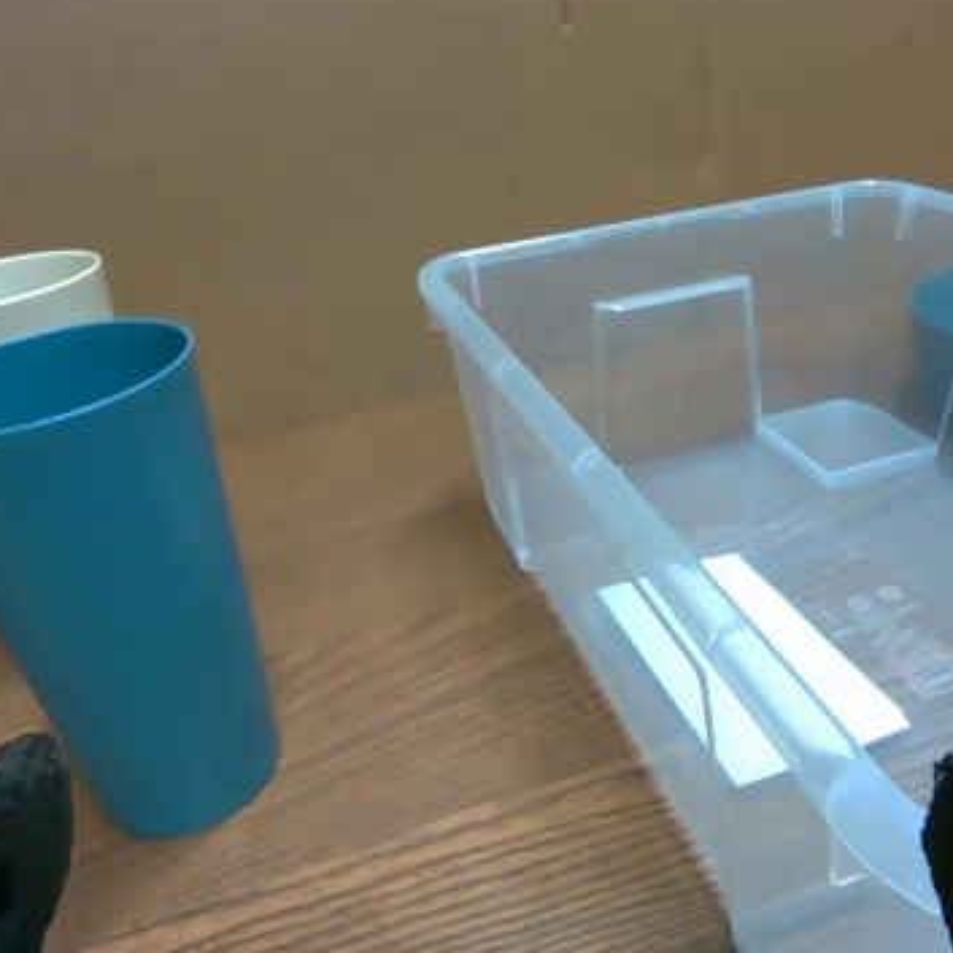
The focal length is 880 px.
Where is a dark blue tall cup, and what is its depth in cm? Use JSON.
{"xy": [49, 438], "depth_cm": 22.9}
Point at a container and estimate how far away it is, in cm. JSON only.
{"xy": [865, 589], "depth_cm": 38.5}
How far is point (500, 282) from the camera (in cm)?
41.5
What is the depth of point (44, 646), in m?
0.27
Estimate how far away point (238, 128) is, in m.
0.52
